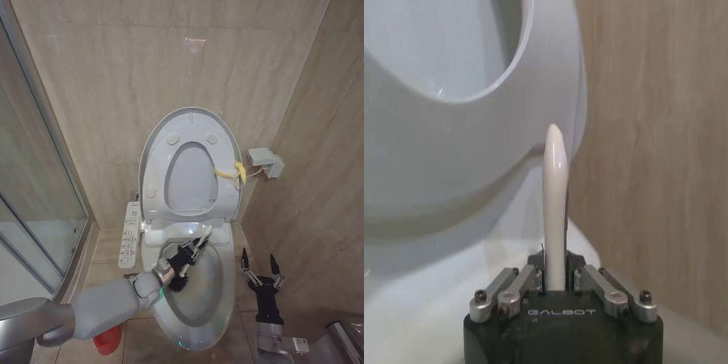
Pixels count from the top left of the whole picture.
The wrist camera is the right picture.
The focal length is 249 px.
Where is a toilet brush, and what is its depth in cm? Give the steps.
Position in the image: (554, 220)
Opposite edges: (543, 207), (567, 207)
Span in the image = 567 - 543 = 24 px
Real span ≈ 1.8 cm
Depth = focal length × real span / span in the image = 249 × 1.8 / 24 = 18.7 cm
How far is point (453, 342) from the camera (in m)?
0.190
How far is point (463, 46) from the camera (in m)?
0.273
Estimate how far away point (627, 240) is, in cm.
59.0
